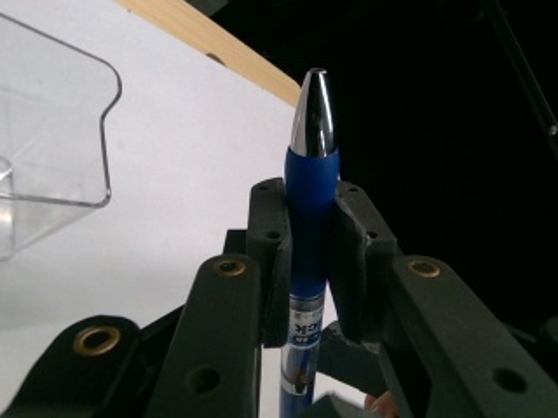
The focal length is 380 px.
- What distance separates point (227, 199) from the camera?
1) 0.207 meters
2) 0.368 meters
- 2) 0.368 meters
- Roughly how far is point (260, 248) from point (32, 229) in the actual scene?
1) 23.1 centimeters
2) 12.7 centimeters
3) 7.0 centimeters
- 2) 12.7 centimeters
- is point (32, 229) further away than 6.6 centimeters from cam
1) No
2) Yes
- 2) Yes
